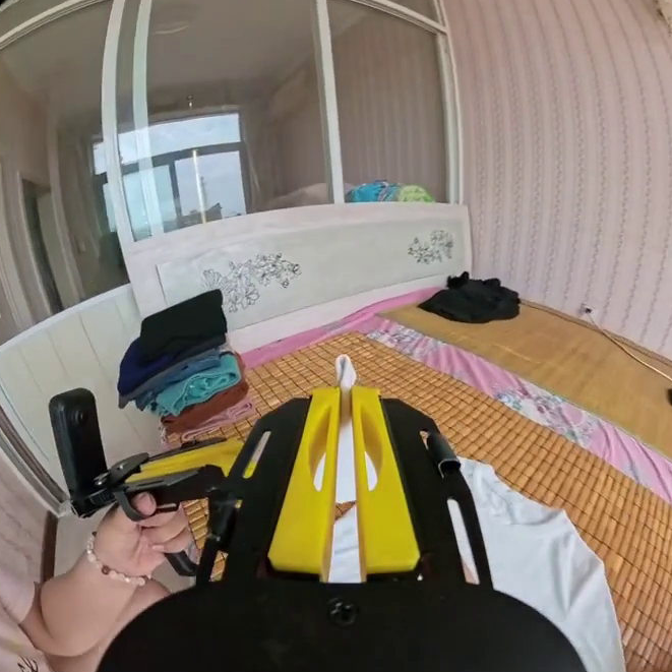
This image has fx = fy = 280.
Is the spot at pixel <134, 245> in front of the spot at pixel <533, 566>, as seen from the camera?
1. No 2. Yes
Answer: 1
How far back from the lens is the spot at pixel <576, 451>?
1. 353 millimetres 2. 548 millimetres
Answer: 2
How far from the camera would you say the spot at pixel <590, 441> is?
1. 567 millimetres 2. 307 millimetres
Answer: 1
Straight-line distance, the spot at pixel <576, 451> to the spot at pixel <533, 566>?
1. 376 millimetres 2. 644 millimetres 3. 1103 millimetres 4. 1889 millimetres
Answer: 1
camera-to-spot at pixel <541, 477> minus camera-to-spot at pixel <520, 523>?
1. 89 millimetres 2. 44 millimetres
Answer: 1
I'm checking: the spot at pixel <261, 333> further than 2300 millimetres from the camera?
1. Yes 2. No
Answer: 2
